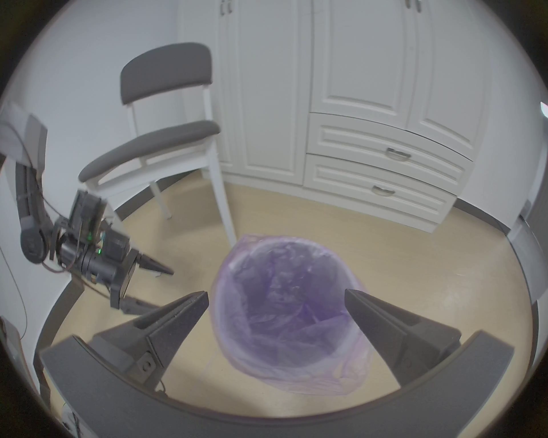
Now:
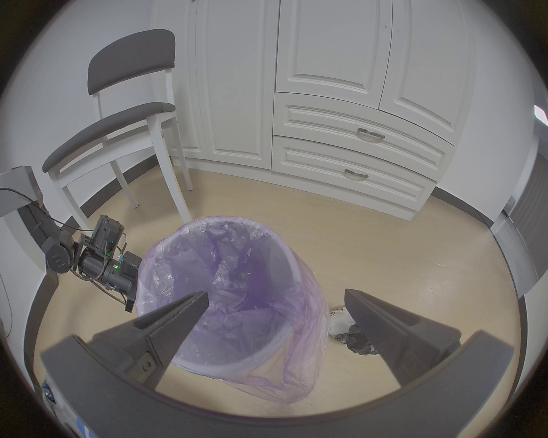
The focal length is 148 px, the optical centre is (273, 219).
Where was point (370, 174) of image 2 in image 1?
[396, 190]
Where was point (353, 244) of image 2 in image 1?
[382, 257]
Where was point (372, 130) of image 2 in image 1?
[399, 149]
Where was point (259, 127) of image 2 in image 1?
[292, 145]
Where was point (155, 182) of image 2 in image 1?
[186, 193]
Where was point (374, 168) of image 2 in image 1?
[401, 185]
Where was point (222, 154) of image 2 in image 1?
[254, 169]
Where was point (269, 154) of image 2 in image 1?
[302, 170]
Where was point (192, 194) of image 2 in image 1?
hidden
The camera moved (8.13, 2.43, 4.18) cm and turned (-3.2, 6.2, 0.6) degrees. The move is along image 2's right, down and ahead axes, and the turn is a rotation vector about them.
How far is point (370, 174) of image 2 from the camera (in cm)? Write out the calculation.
Match in image 1: (396, 190)
Lens distortion: too large to triangulate
Estimated depth ≈ 56.0 cm
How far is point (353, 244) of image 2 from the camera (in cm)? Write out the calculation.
Match in image 1: (382, 257)
Lens distortion: too large to triangulate
Estimated depth ≈ 52.0 cm
